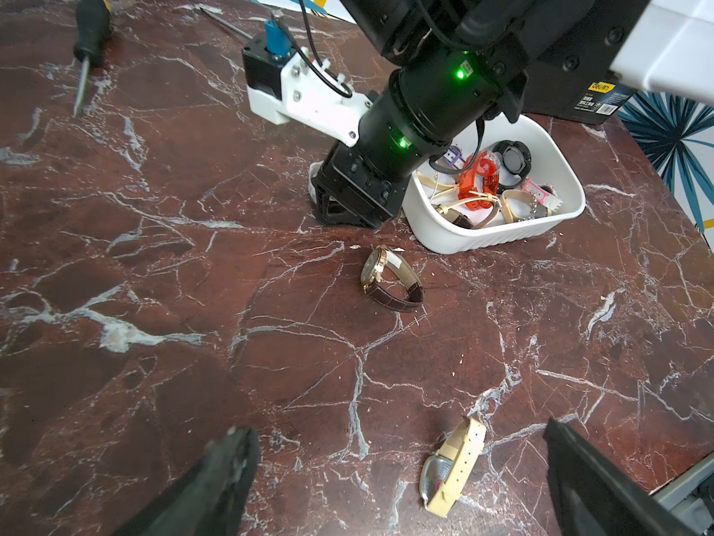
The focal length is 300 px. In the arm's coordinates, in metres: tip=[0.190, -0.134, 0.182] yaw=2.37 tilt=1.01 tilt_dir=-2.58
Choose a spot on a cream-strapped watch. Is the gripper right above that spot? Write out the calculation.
Cream-strapped watch: at (447, 467)
Where the gripper would land: (324, 438)
Offset right in the picture ≈ 0.102 m
Offset up in the picture ≈ -0.021 m
Picture right, in the arm's axes = (cos(yaw), sin(yaw)) = (cos(2.37), sin(2.37)) = (-0.717, 0.697)
Picture up, in the arm's axes = (-sin(yaw), cos(yaw)) = (-0.697, -0.717)
Move = offset right × picture right + offset up × picture up = 0.102 × (-0.717, 0.697) + (-0.021) × (-0.697, -0.717) = (-0.058, 0.086) m
New position = tip + move = (0.190, -0.134) + (-0.058, 0.086) = (0.132, -0.048) m
Length of the move = √((-0.058)² + 0.086²) = 0.104 m
Lined up (within 0.02 m)? 0.104 ≥ 0.02, so no
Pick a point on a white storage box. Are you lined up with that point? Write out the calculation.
White storage box: at (447, 239)
Where the gripper would land: (324, 438)
Offset right in the picture ≈ 0.095 m
Offset up in the picture ≈ 0.165 m
Picture right, in the arm's axes = (cos(yaw), sin(yaw)) = (cos(2.37), sin(2.37)) = (-0.717, 0.697)
Picture up, in the arm's axes = (-sin(yaw), cos(yaw)) = (-0.697, -0.717)
Move = offset right × picture right + offset up × picture up = 0.095 × (-0.717, 0.697) + 0.165 × (-0.697, -0.717) = (-0.183, -0.052) m
New position = tip + move = (0.190, -0.134) + (-0.183, -0.052) = (0.007, -0.186) m
Length of the move = √((-0.183)² + (-0.052)²) = 0.190 m
Lined up (within 0.02 m)? 0.190 ≥ 0.02, so no
